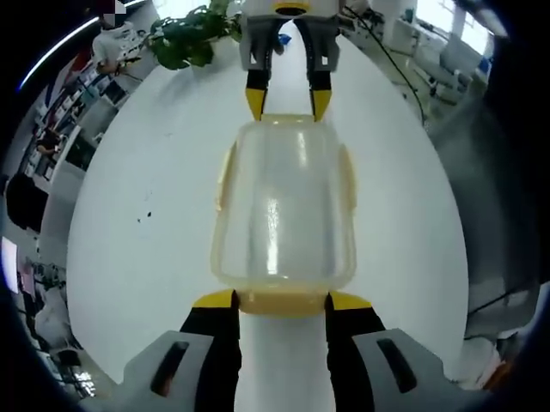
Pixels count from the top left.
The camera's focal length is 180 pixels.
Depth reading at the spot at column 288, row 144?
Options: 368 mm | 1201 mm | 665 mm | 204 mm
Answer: 204 mm
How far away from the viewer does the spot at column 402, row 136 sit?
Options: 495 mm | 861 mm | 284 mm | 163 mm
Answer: 284 mm
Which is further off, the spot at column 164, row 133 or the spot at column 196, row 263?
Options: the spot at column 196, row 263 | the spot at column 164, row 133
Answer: the spot at column 164, row 133
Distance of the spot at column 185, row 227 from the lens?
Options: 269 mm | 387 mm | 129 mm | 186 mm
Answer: 269 mm
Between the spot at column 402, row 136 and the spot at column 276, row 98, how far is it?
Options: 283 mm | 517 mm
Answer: 283 mm
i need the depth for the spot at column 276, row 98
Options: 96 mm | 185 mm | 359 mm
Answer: 359 mm
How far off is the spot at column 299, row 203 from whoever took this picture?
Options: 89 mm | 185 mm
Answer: 185 mm
